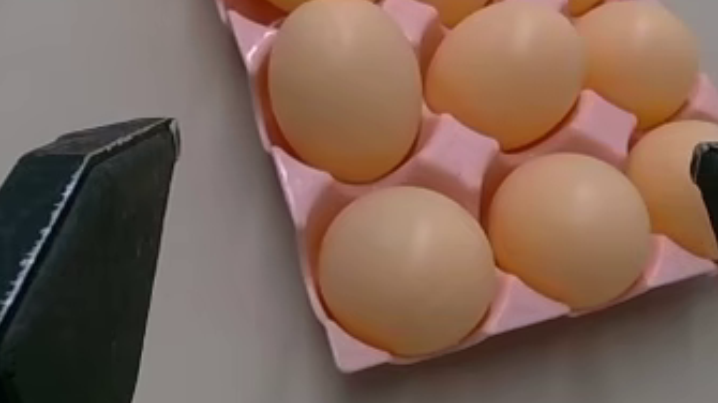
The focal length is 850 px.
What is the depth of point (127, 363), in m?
0.08
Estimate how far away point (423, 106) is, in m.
0.24
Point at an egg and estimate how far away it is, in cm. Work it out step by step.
Position in the image: (404, 260)
Endpoints: (329, 231), (486, 310)
Size in the image = √((486 - 329)² + (310 - 231)²) = 176 px
Real size ≈ 4.0 cm
Distance = focal length × real size / size in the image = 850 × 4.0 / 176 = 19.3 cm
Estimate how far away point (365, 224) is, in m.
0.20
